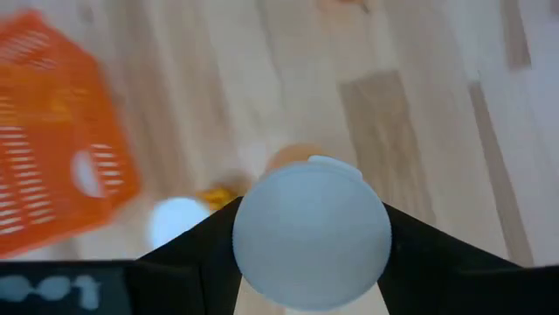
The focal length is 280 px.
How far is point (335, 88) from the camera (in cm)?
21.7
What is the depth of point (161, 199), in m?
0.245
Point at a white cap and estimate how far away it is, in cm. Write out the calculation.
Location: (313, 236)
Edge pixels: (247, 280), (376, 194)
Size in the image = sqrt((376 - 247)**2 + (280 - 194)**2) = 155 px
True size ~ 4.4 cm
Depth = focal length * true size / size in the image = 280 * 4.4 / 155 = 7.9 cm
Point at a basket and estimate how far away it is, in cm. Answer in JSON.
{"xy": [68, 179], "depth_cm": 25.4}
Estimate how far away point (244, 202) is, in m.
0.080
